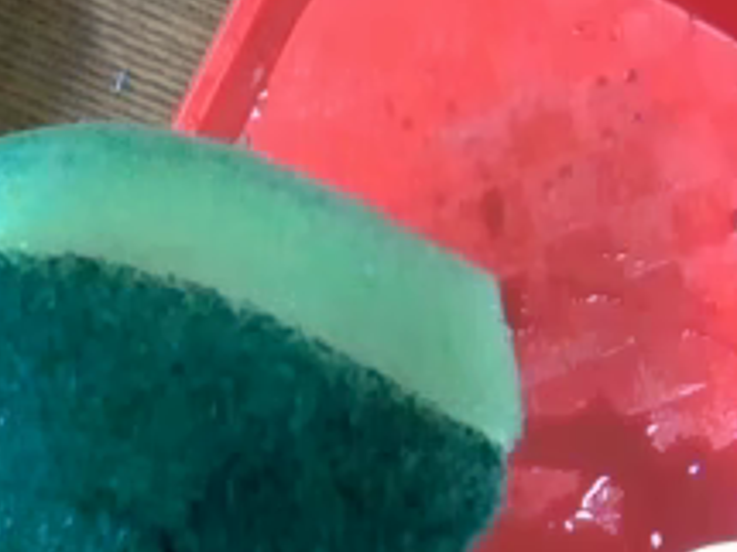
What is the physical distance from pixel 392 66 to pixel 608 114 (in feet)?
0.14

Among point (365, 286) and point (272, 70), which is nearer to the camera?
point (365, 286)

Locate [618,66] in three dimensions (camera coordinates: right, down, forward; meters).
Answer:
(0.043, -0.038, 0.212)

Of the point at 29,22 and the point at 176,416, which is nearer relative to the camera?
the point at 176,416

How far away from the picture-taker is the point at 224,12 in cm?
19.2

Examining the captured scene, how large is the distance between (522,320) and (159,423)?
5.85 inches

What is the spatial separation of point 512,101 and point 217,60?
2.28 inches

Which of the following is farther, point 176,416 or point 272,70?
point 272,70

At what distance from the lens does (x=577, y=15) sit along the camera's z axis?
20.8 centimetres

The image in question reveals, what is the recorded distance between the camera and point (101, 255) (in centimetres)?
6.6

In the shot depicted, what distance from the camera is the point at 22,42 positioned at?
0.18 metres

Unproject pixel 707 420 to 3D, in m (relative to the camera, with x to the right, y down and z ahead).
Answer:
(0.062, 0.027, 0.228)

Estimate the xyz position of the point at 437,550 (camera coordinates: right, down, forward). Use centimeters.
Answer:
(0.4, 1.9, 7.9)

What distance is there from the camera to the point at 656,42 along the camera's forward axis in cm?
21.3

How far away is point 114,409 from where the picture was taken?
0.228 ft

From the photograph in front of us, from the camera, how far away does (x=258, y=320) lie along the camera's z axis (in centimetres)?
6.8

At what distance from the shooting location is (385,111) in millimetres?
200

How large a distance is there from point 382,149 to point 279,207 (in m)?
0.13

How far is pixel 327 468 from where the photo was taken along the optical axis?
74mm

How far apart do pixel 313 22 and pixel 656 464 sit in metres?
0.11

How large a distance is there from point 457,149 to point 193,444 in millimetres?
140
